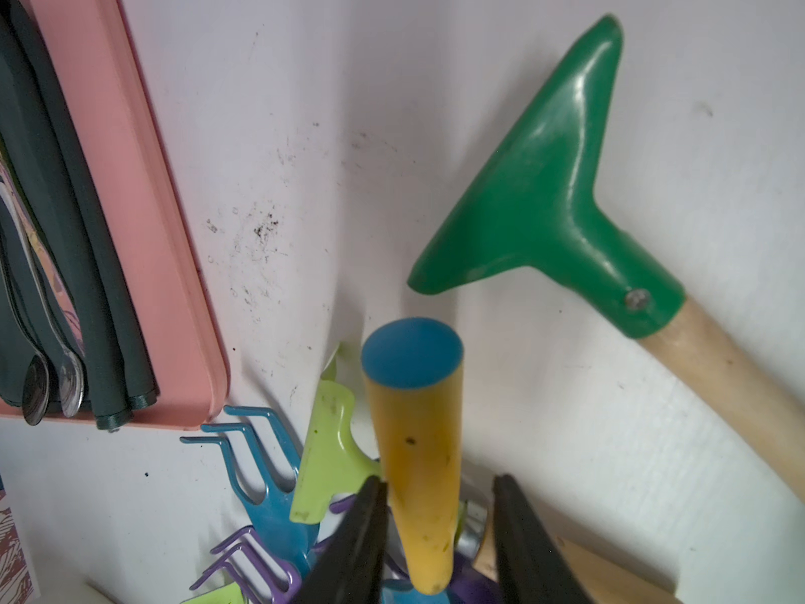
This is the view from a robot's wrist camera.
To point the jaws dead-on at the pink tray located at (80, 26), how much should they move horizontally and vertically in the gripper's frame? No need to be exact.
19 centimeters to the left and 13 centimeters up
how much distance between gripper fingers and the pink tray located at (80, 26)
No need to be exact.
28 centimeters
